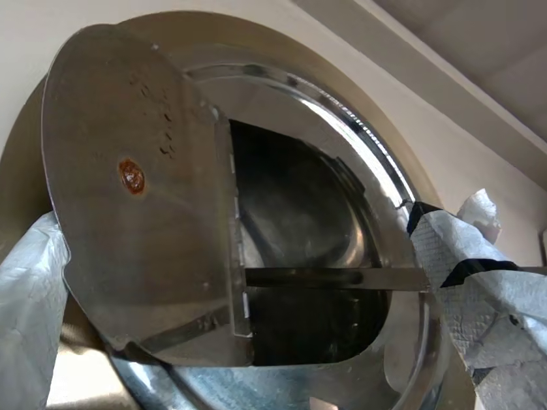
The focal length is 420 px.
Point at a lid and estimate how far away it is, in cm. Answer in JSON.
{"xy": [136, 134], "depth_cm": 15.6}
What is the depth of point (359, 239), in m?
0.243
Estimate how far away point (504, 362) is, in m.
0.078
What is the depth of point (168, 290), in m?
0.153
